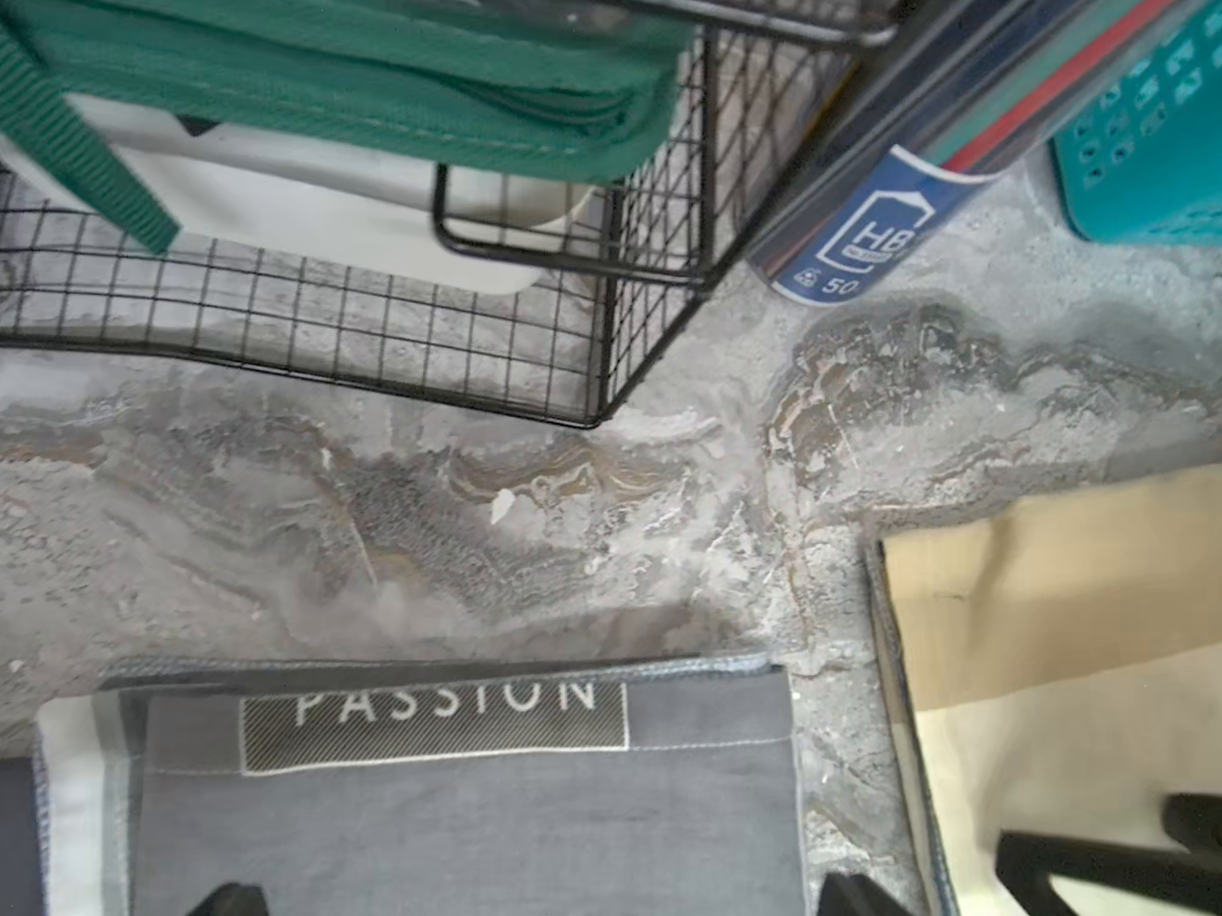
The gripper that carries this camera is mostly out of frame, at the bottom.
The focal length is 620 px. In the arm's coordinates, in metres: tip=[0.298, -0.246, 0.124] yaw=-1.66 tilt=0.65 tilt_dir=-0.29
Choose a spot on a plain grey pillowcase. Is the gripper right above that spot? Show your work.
Plain grey pillowcase: at (467, 827)
Where the gripper would land: (495, 766)
Error right in the picture ~ -0.008 m
Error up in the picture ~ -0.018 m
Picture right, in the arm's axes = (cos(yaw), sin(yaw)) = (cos(-1.66), sin(-1.66)) = (-0.089, -0.996)
Picture up, in the arm's axes = (-sin(yaw), cos(yaw)) = (0.996, -0.089)
Move = error right * picture right + error up * picture up = -0.008 * (-0.089, -0.996) + (-0.018) * (0.996, -0.089) = (-0.017, 0.010) m
Goal = tip + move = (0.298, -0.246) + (-0.017, 0.010) = (0.281, -0.236) m
Distance to move = sqrt((-0.017)**2 + 0.010**2) = 0.01972 m
Lined up (within 0.02 m)? 0.01972 < 0.02, so yes
